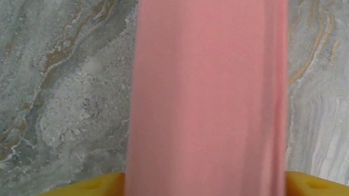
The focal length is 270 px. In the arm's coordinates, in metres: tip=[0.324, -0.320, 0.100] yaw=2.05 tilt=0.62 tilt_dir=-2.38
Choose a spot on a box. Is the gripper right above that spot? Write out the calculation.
Box: pixel (209, 86)
Where the gripper would land: (202, 188)
Offset right in the picture ~ 0.006 m
Offset up in the picture ~ 0.032 m
Picture right, in the arm's axes = (cos(yaw), sin(yaw)) = (cos(2.05), sin(2.05)) = (-0.461, 0.887)
Picture up, in the arm's axes = (-sin(yaw), cos(yaw)) = (-0.887, -0.461)
Move = offset right * picture right + offset up * picture up = 0.006 * (-0.461, 0.887) + 0.032 * (-0.887, -0.461) = (-0.031, -0.009) m
Goal = tip + move = (0.324, -0.320) + (-0.031, -0.009) = (0.293, -0.329) m
Length of the move = sqrt((-0.031)**2 + (-0.009)**2) = 0.032 m
Lined up (within 0.02 m)? 0.032 >= 0.02, so no
